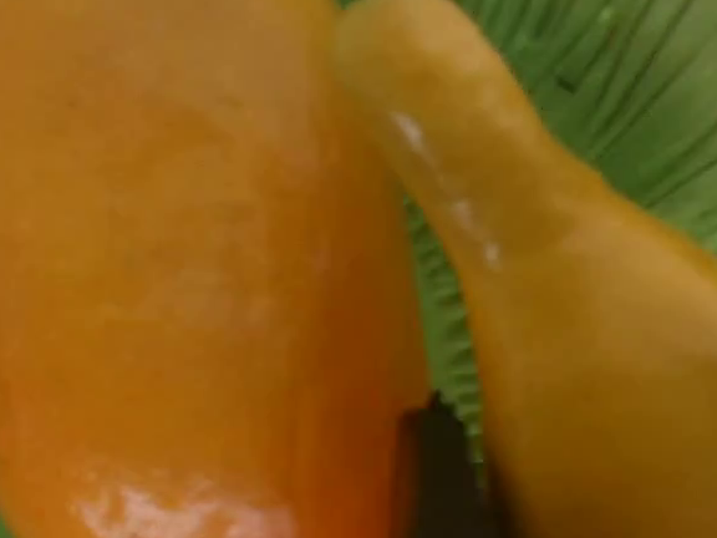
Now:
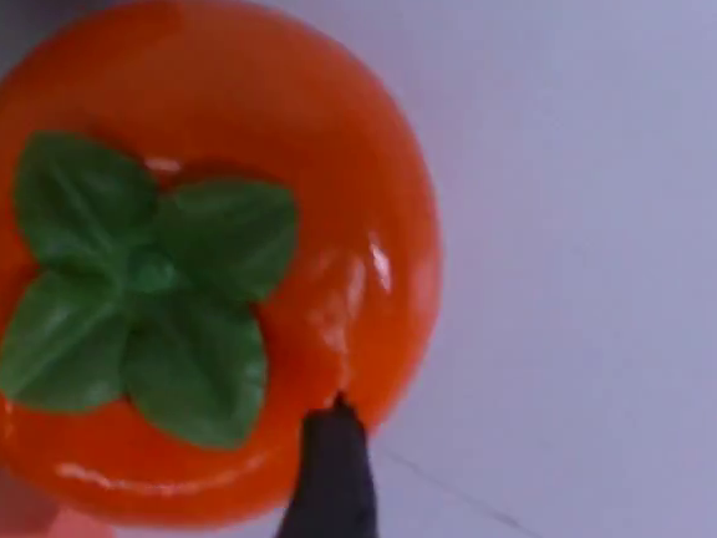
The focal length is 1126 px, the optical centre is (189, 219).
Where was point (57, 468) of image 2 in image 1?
out of view
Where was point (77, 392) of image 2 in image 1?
out of view
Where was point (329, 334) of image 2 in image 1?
out of view
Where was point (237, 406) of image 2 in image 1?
out of view
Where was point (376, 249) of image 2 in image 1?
out of view
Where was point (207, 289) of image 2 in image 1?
out of view
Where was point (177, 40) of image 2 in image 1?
out of view
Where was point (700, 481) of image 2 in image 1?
out of view
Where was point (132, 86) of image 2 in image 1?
out of view
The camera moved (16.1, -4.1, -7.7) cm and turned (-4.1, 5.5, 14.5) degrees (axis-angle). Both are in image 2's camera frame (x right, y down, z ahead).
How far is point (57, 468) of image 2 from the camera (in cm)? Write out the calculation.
Match in image 1: out of view, so can't triangulate
Depth ≈ 18.1 cm
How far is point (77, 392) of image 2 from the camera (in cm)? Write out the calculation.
Match in image 1: out of view, so can't triangulate
Depth ≈ 17.3 cm
